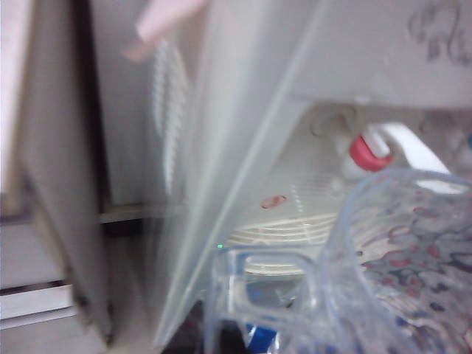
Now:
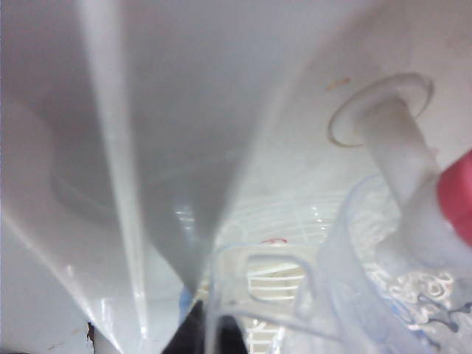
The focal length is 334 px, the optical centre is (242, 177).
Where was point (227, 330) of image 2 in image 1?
on the gripper
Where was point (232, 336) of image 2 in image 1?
on the gripper
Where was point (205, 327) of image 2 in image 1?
on the gripper
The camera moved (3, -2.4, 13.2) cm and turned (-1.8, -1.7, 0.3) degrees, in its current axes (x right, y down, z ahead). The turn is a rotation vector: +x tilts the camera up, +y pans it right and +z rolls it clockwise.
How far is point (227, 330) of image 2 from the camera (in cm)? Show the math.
In image 1: it moves with the camera, so can't triangulate
Estimated depth: about 8.2 cm
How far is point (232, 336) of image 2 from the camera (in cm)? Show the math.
In image 1: it moves with the camera, so can't triangulate
Estimated depth: about 8.0 cm
